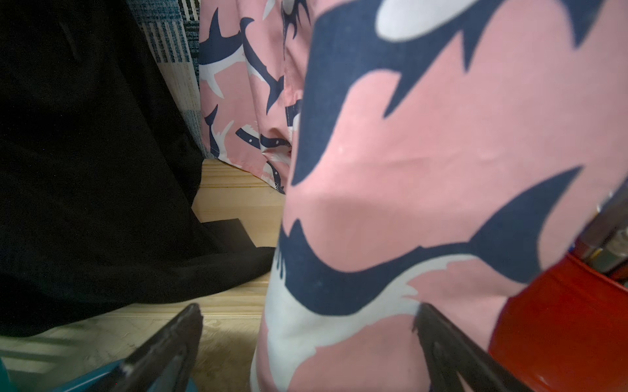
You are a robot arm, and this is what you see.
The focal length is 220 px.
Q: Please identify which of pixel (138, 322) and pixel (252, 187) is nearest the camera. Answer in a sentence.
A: It's pixel (138, 322).
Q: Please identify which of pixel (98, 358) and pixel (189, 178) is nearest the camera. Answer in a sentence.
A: It's pixel (98, 358).
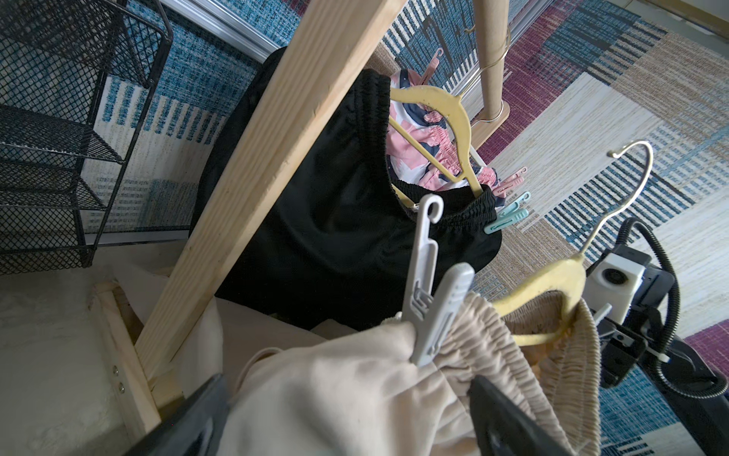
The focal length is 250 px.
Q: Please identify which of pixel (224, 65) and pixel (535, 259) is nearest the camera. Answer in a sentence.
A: It's pixel (224, 65).
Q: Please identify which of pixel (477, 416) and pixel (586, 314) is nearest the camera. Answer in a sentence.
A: It's pixel (477, 416).
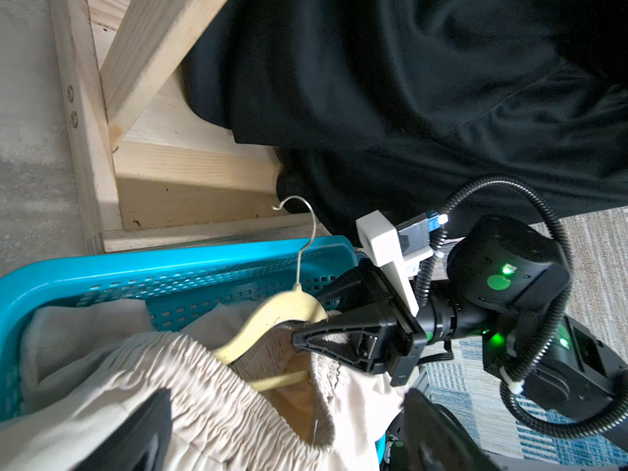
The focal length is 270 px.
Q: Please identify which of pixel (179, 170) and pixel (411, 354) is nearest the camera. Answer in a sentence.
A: It's pixel (411, 354).
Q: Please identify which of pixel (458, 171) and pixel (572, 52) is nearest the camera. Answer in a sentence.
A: It's pixel (572, 52).
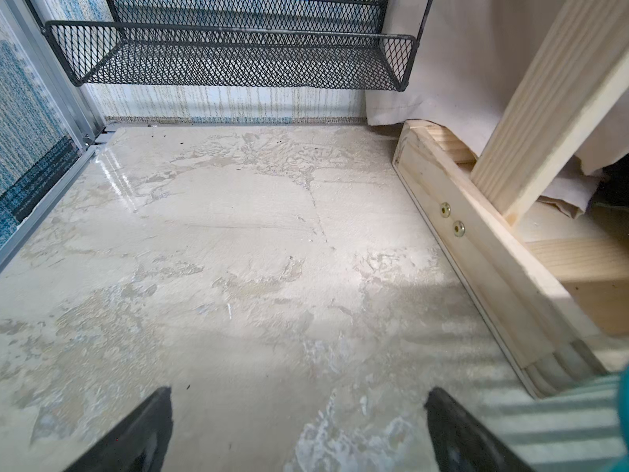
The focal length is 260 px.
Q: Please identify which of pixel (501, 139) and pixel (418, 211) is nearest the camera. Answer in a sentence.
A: It's pixel (501, 139).
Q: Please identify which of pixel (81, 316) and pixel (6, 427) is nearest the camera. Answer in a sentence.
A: It's pixel (6, 427).
